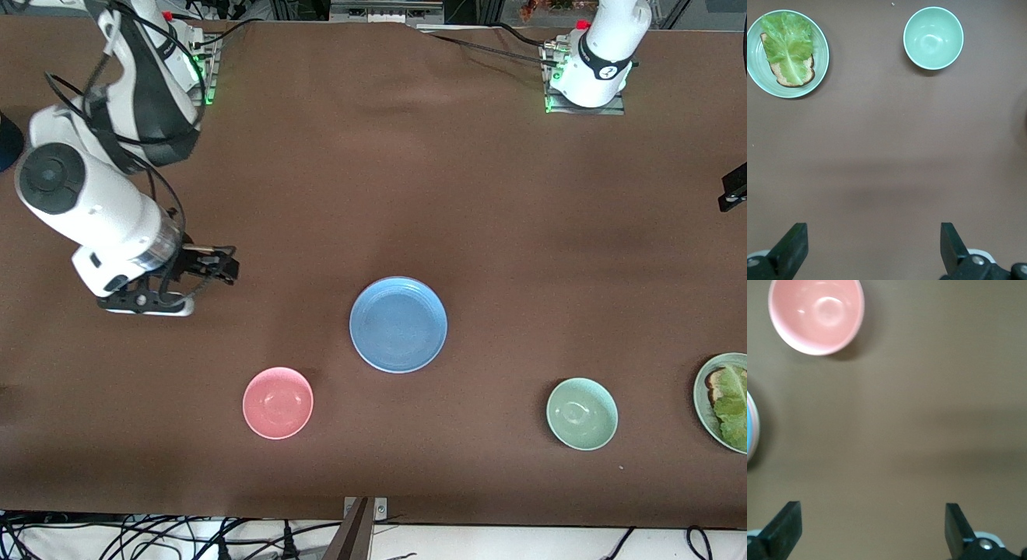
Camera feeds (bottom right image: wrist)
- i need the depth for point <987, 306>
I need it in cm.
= 36.8
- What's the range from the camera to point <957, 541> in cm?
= 12.0
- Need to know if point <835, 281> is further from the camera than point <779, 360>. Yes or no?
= No
